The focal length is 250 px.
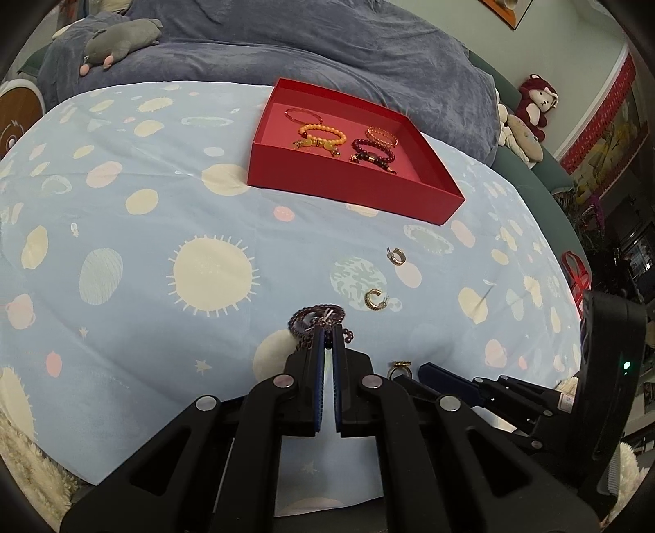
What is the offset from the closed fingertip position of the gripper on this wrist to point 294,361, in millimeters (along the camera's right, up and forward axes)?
(-13, -2, -38)

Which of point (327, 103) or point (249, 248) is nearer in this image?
point (249, 248)

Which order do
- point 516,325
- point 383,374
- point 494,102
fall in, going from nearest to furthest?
1. point 383,374
2. point 516,325
3. point 494,102

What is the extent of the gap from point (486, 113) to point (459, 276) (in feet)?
4.507

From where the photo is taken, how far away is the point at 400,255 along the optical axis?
0.793 feet

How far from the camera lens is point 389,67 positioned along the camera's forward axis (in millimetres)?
944

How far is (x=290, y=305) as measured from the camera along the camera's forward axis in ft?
0.581

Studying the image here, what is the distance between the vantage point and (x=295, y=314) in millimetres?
173

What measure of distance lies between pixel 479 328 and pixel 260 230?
236mm

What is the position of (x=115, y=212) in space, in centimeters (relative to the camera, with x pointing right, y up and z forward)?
(-18.9, 4.8, 16.1)

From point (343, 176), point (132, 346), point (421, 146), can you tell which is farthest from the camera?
point (421, 146)

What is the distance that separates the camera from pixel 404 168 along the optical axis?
1.151 ft

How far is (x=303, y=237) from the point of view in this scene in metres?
0.214

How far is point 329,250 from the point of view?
0.708ft

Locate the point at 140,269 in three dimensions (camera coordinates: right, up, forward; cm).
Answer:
(-13.8, -0.2, 14.8)

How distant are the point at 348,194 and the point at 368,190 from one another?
0.78 inches

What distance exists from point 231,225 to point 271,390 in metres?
0.156

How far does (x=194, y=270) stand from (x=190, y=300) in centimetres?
2.4

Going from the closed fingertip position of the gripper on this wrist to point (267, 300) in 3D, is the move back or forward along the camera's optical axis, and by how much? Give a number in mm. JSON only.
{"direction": "forward", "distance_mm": 42}

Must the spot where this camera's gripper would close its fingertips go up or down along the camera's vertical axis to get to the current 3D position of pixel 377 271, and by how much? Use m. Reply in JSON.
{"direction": "up", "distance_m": 0.031}

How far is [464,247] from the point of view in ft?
0.964

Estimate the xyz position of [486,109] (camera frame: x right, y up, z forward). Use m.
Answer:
(0.901, 0.890, 1.008)

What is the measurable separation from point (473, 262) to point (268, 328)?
0.259 m

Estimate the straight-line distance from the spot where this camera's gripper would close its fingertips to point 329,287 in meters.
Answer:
0.068

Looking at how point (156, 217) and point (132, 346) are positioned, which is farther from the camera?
point (156, 217)

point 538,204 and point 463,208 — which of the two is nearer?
point 463,208

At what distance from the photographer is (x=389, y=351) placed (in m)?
0.181
